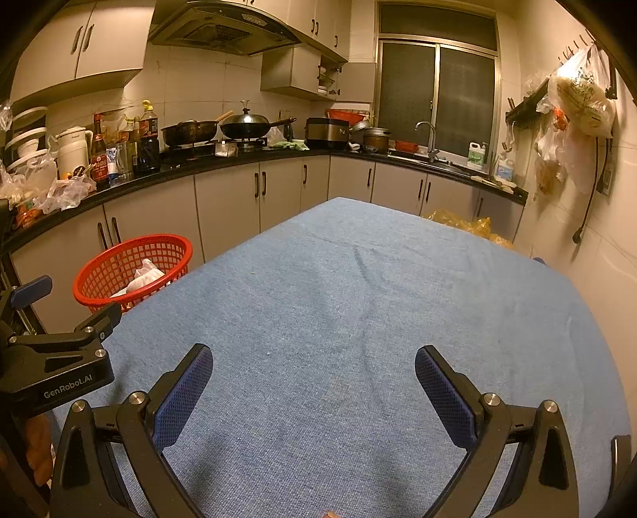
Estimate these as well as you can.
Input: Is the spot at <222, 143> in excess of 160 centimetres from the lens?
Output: No.
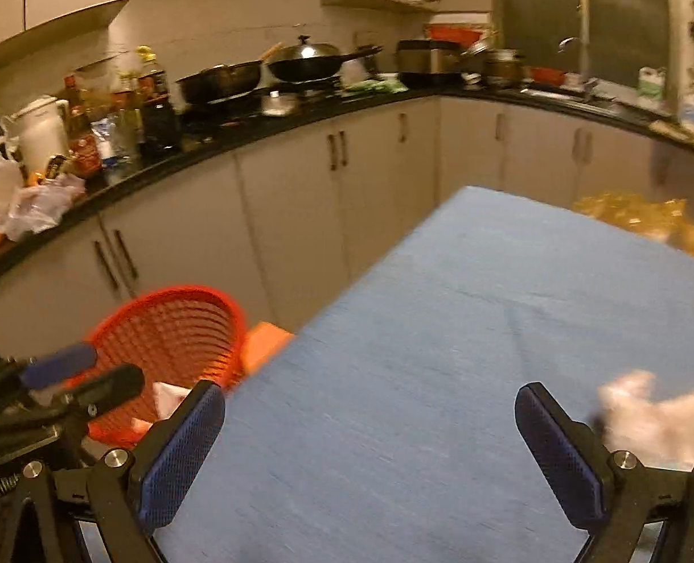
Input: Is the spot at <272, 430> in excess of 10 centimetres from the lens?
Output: Yes.
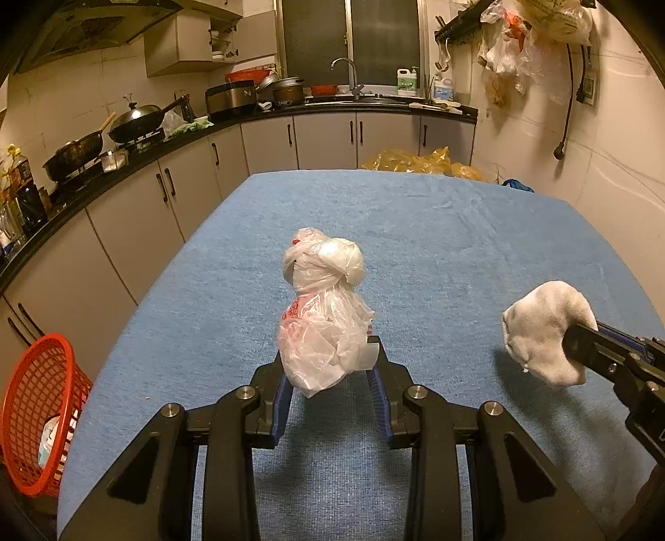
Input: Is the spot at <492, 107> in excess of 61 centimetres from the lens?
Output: Yes.
